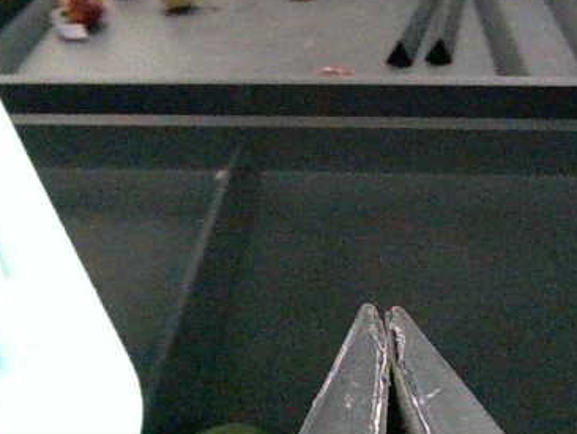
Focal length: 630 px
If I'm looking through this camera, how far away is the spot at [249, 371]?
58.6 cm.

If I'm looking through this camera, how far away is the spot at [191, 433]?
53.9 cm.

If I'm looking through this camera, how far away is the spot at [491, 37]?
109.8 cm.

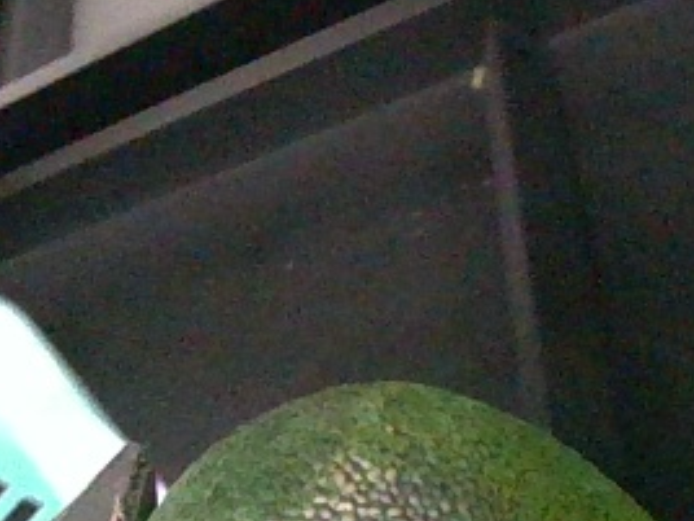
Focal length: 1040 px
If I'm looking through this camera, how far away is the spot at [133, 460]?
9.1 cm.

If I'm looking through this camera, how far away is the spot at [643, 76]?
66.7 cm.

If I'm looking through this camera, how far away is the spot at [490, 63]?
69.5 cm.

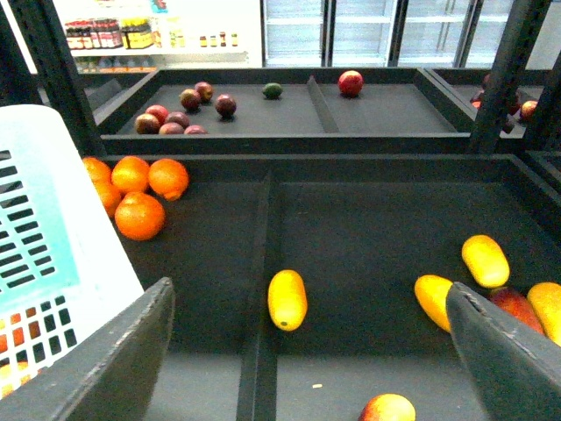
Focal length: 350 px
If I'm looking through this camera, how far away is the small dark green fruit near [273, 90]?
142.2 cm.

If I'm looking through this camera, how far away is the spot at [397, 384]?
48.0 cm.

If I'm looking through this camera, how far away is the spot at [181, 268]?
66.4 cm.

